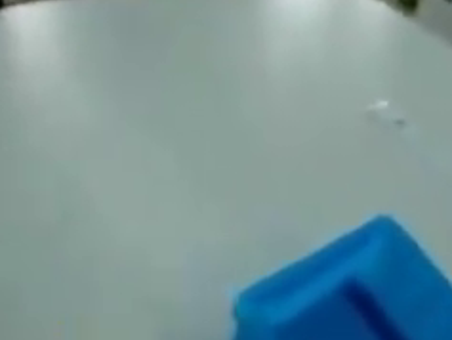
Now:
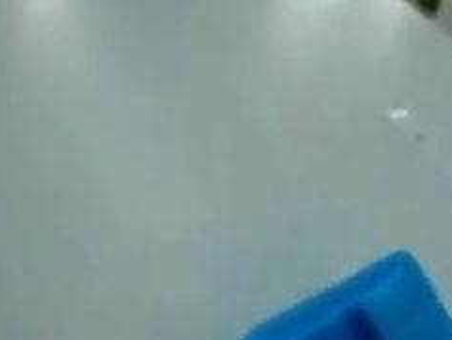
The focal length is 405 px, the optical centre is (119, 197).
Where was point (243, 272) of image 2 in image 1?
[238, 258]
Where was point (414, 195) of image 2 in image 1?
[400, 175]
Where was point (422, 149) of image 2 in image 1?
[404, 134]
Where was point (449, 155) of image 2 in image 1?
[432, 136]
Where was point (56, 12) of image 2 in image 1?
[46, 51]
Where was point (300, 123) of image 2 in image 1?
[281, 124]
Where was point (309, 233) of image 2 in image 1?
[299, 219]
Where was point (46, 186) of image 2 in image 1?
[51, 201]
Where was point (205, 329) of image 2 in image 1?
[207, 311]
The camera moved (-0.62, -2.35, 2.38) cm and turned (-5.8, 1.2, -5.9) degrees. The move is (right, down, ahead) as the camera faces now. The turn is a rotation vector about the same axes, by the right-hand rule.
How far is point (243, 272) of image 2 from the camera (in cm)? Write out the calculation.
Match in image 1: (238, 258)
Lens distortion: too large to triangulate
Depth ≈ 23.1 cm
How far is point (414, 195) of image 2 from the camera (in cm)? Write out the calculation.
Match in image 1: (400, 175)
Lens distortion: too large to triangulate
Depth ≈ 29.2 cm
